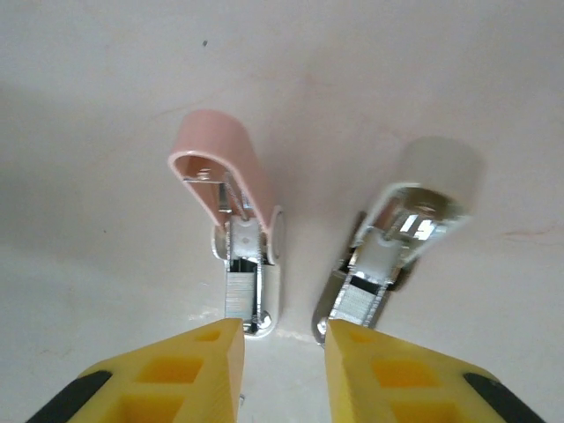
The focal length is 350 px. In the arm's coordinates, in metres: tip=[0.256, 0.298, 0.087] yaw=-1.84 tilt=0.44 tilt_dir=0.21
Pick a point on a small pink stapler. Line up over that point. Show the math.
Small pink stapler: pixel (212, 159)
Spot straight below the gripper: (316, 271)
Gap right in the picture ≈ -0.022 m
Gap up in the picture ≈ 0.048 m
Picture right, in the arm's axes = (cos(yaw), sin(yaw)) = (cos(-1.84), sin(-1.84)) = (-0.266, -0.964)
Picture up, in the arm's axes = (-sin(yaw), cos(yaw)) = (0.964, -0.266)
Move = gap right × picture right + gap up × picture up = -0.022 × (-0.266, -0.964) + 0.048 × (0.964, -0.266) = (0.052, 0.008) m
Target = tip + move = (0.256, 0.298) + (0.052, 0.008) = (0.308, 0.306) m
Length of the move = √(0.052² + 0.008²) = 0.053 m
Lined up before moving (within 0.02 m)? 0.053 ≥ 0.02, so no
